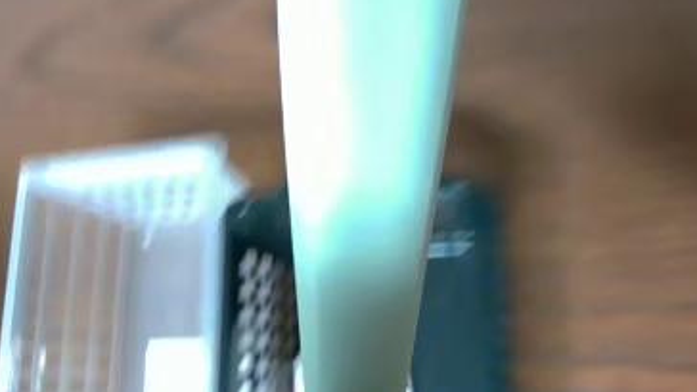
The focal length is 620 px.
Is the surface at (x=579, y=20) further back in the scene than the surface at (x=177, y=39)? (yes/no)
No.
Could you estimate how far the surface at (x=33, y=8) is from the camera?
0.49 metres.
depth of the surface at (x=41, y=326)
0.32 metres.
Depth estimate for the surface at (x=219, y=46), please.
0.43 metres.
